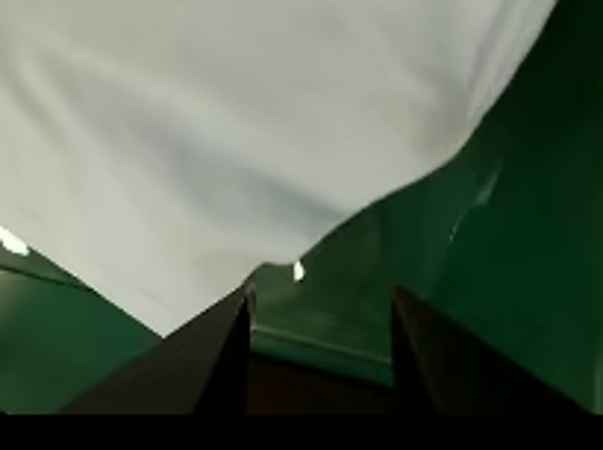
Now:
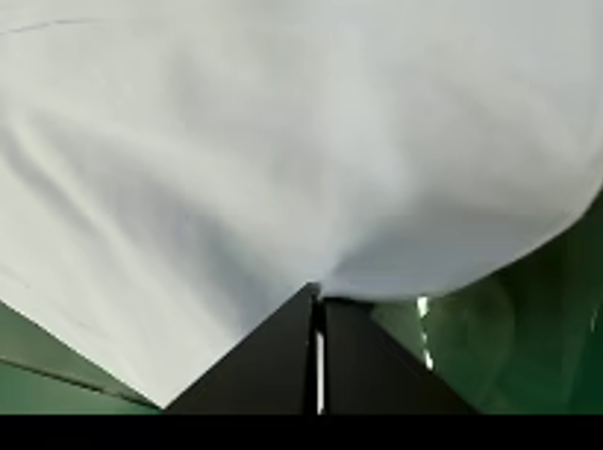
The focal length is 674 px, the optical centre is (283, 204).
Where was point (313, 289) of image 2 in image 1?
on the gripper
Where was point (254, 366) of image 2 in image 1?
on the gripper
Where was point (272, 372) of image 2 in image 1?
on the gripper
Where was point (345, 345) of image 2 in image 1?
on the gripper
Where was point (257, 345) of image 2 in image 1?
on the gripper
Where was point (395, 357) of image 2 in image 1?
on the gripper
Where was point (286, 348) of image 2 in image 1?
on the gripper
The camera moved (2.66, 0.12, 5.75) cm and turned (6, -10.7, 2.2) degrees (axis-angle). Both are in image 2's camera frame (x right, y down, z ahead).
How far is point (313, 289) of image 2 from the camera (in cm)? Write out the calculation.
Same point in image 1: it moves with the camera, so can't triangulate
Depth ≈ 16.3 cm
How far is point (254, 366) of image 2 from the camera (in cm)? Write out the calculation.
Same point in image 1: it moves with the camera, so can't triangulate
Depth ≈ 11.9 cm
